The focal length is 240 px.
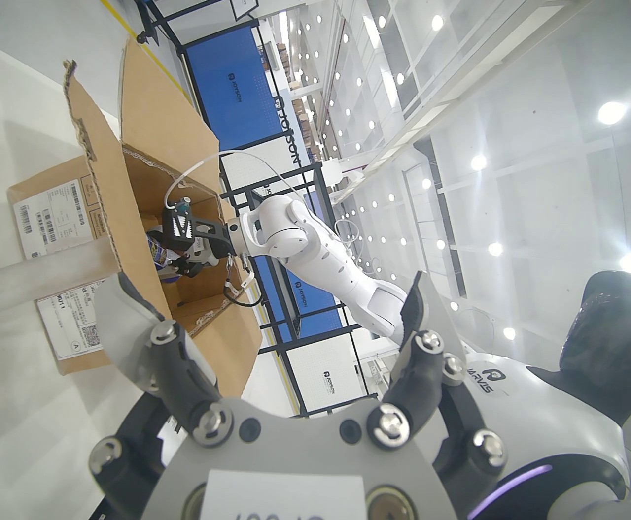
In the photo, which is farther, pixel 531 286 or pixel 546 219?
pixel 531 286

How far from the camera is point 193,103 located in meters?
2.99

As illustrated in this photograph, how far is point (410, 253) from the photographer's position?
5.53 m

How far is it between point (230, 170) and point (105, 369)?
3.29m

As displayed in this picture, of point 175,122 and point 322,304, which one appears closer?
point 175,122

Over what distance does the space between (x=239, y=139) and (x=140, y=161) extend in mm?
3309

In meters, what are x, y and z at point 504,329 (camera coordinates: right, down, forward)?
(3.138, 1.010, 3.499)

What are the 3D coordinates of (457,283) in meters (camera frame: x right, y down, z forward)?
(2.922, 0.367, 4.358)

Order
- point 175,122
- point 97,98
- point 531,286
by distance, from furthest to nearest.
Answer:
point 531,286 > point 97,98 > point 175,122

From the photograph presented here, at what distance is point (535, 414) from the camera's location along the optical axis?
30.5 centimetres

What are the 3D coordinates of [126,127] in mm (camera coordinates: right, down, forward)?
(-191, -149, 245)

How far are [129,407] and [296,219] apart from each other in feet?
1.28

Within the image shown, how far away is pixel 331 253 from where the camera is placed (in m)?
0.42

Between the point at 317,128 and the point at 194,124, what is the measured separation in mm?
6378

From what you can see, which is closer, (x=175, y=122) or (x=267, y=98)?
(x=175, y=122)

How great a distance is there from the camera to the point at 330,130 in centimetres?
600.3

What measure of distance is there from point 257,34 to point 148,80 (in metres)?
3.94

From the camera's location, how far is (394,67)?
3.96 metres

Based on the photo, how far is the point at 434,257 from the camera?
482.7 cm

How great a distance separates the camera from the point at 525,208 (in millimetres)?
2642

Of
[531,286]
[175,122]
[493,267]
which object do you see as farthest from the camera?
[493,267]

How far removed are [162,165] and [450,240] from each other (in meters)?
4.84

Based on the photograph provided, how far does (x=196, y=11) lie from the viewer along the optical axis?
99.82 inches
